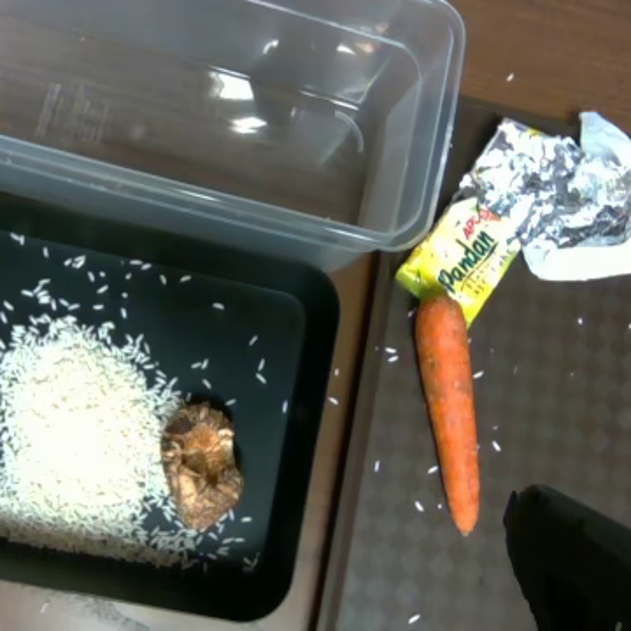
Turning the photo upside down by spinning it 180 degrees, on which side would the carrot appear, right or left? Left
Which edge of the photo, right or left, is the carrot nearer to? Right
